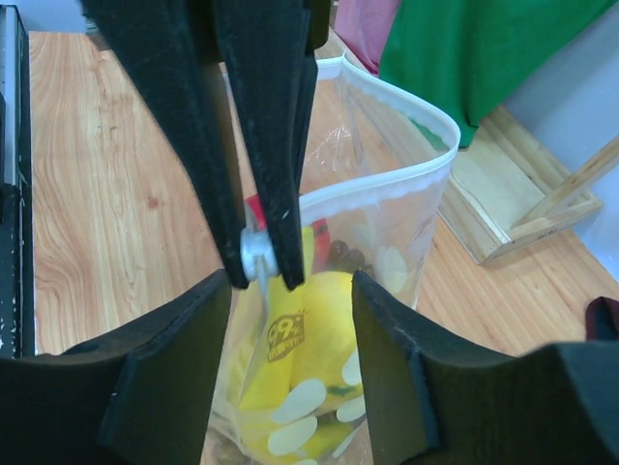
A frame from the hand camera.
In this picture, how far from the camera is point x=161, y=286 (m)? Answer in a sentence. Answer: In camera coordinates, point x=161, y=286 has a depth of 0.368 m.
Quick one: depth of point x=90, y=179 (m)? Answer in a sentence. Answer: The depth of point x=90, y=179 is 0.419 m.
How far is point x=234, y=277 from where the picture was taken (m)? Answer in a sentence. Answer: The scene depth at point x=234, y=277 is 0.106 m.
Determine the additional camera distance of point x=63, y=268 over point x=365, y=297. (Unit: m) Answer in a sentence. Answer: With point x=365, y=297 set to zero depth, point x=63, y=268 sits at 0.235 m.
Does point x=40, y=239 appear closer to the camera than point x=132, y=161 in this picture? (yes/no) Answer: yes
